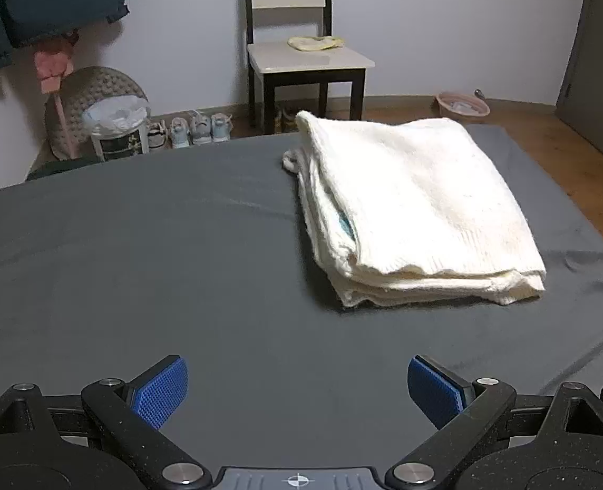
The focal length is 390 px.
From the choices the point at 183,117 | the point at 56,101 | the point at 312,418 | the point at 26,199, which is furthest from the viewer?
the point at 183,117

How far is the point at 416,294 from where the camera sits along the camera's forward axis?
1.445ft

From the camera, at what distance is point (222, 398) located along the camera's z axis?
37.4 cm

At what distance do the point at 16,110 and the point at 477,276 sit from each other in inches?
67.96

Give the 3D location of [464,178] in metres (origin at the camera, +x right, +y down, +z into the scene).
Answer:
(0.213, -0.088, 0.485)

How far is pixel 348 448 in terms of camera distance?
13.30 inches

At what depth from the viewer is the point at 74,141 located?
4.919 ft

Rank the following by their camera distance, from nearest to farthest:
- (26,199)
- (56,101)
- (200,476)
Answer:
(200,476), (26,199), (56,101)

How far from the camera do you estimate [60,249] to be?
52.4cm

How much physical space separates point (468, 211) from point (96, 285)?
1.596 ft

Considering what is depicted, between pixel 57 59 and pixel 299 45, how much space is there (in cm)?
93.2

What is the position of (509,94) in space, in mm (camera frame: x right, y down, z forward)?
(1294, -953, 2111)

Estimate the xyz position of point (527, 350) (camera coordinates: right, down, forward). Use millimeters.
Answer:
(271, 123, 409)

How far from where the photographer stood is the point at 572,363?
1.285ft

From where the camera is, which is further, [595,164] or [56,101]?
[595,164]

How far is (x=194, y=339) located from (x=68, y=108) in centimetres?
149.7

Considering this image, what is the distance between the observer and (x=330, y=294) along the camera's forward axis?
1.550 ft

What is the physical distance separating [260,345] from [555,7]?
8.492 ft

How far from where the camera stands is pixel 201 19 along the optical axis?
1.48 metres

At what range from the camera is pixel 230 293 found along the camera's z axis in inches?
18.67

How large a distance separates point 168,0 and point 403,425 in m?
1.72

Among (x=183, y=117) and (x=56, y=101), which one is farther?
(x=183, y=117)

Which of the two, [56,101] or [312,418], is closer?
[312,418]
